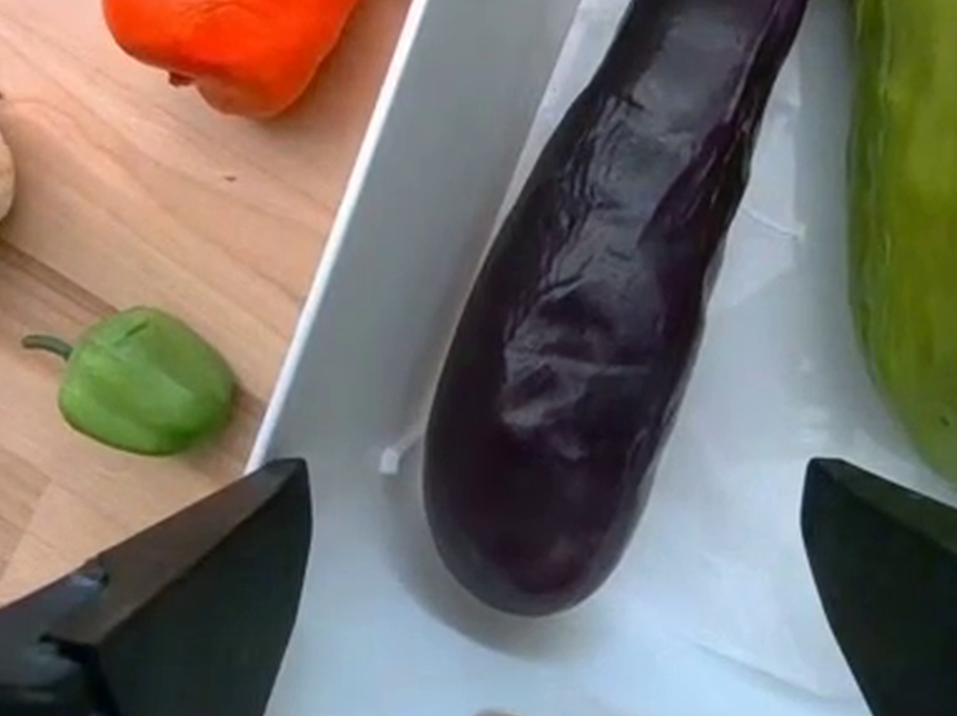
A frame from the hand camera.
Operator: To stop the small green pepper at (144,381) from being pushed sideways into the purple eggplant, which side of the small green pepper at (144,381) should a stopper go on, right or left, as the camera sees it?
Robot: right
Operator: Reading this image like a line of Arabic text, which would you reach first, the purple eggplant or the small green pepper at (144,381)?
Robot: the purple eggplant
